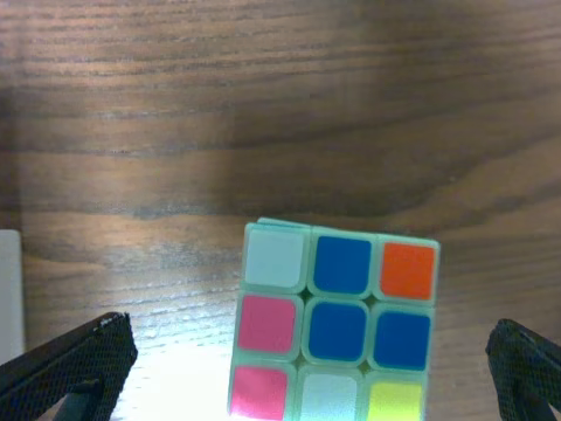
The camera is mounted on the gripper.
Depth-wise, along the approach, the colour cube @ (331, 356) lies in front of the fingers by 0.6 centimeters.
